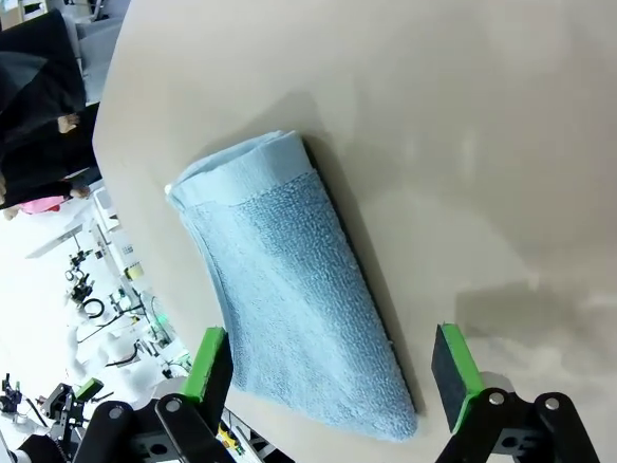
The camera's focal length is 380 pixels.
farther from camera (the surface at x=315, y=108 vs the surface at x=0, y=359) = the surface at x=0, y=359
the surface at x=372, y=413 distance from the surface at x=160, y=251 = 412 mm
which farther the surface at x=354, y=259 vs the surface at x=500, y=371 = the surface at x=354, y=259
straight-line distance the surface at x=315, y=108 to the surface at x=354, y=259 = 72 mm
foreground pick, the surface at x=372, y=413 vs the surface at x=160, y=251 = the surface at x=372, y=413
